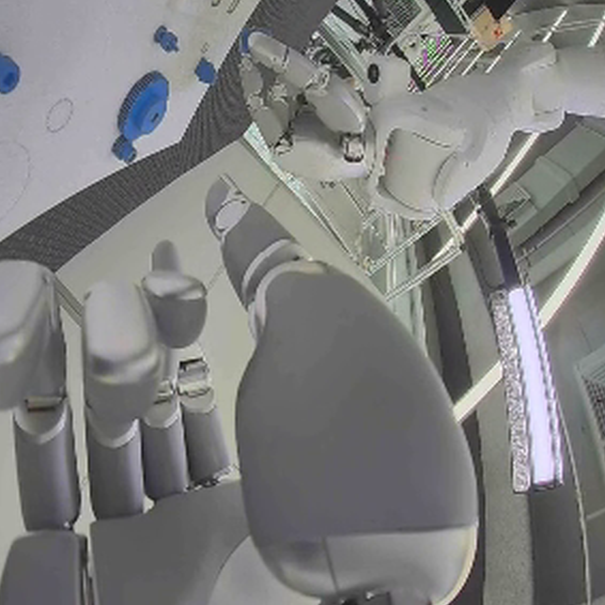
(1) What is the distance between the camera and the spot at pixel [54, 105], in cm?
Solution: 12.8
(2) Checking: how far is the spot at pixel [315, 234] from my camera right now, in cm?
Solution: 144.0
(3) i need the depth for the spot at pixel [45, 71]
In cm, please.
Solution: 10.5
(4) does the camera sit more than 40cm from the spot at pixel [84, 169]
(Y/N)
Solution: N
